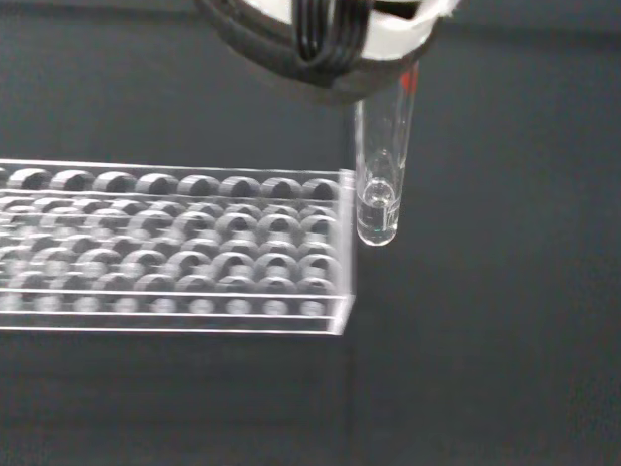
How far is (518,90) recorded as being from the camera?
497 mm

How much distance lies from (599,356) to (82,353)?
332 millimetres

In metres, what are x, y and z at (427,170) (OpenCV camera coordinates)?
(0.087, -0.047, 0.459)

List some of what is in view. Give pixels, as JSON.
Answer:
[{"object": "tube", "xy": [379, 173]}]

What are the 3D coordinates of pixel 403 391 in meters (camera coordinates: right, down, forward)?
(0.058, 0.100, 0.386)

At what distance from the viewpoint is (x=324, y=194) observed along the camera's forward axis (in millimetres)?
443

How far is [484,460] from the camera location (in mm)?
371

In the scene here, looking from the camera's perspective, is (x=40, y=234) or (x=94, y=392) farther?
(x=40, y=234)

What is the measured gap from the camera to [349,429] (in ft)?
1.226

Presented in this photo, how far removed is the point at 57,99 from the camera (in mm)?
468

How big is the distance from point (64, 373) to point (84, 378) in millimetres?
13

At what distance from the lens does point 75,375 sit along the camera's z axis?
0.379 meters

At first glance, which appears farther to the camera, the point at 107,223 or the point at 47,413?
the point at 107,223

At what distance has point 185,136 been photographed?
1.509 feet

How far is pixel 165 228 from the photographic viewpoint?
1.386 feet

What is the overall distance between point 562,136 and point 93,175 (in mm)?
354

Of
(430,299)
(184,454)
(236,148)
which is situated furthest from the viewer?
(236,148)

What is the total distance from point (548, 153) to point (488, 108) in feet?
0.191
